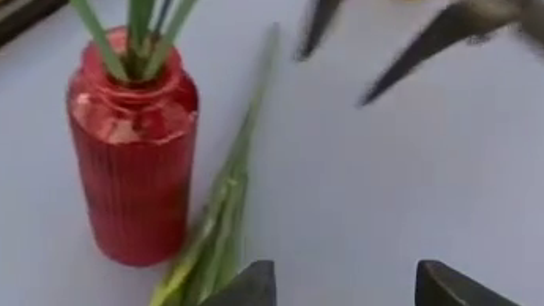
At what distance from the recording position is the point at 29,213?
0.959ft

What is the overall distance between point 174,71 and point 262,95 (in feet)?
0.599

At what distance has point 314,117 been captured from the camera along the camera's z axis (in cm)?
37.2

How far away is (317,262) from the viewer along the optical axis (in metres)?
0.307

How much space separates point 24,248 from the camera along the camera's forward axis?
0.280 m

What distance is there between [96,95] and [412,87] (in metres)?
0.279

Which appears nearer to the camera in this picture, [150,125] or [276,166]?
[150,125]

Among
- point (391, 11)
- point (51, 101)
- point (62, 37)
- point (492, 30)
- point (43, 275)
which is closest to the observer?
point (492, 30)

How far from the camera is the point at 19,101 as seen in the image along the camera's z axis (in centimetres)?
33.3

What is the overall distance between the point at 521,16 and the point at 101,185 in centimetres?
20.9

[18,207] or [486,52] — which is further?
[486,52]

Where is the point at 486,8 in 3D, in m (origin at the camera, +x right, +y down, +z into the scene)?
(0.103, -0.069, 0.245)

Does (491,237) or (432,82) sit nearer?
(491,237)

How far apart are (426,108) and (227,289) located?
1.121 ft

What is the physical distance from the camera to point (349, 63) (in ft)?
1.343

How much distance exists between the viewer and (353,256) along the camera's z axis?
0.313 meters

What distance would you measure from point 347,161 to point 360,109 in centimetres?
5.0

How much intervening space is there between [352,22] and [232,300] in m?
0.388

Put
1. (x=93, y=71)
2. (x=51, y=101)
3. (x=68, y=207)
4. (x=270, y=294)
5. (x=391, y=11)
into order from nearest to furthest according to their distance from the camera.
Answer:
1. (x=270, y=294)
2. (x=93, y=71)
3. (x=68, y=207)
4. (x=51, y=101)
5. (x=391, y=11)

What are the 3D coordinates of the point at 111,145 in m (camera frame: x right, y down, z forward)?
(-0.060, -0.002, 0.197)

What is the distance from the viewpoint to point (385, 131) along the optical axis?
37.7 centimetres

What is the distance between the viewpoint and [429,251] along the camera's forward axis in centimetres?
32.5

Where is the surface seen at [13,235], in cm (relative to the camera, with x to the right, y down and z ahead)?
(-14.1, 4.6, 28.3)
